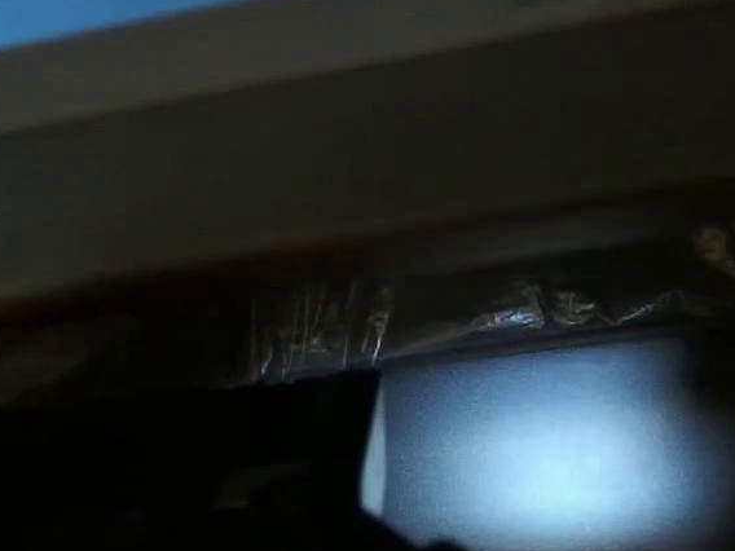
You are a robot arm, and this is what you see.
Estimate how far from the lens the surface at (479,126) is. -> roughly 7.7 centimetres
Work out how far the surface at (626,180) is from the surface at (554,193). -> roughly 0.6 centimetres
The surface at (479,126) and the surface at (223,109): distance? -> roughly 2.3 centimetres
Distance of the surface at (108,44) from the lens? -> roughly 8.8 centimetres
what is distance of the surface at (626,180) to the camera -> roughly 7.4 centimetres
How far does the surface at (137,274) lie from the point of view of this shot? -> roughly 8.7 centimetres
How far back from the lens is the surface at (223,109)? -> roughly 8.4 centimetres
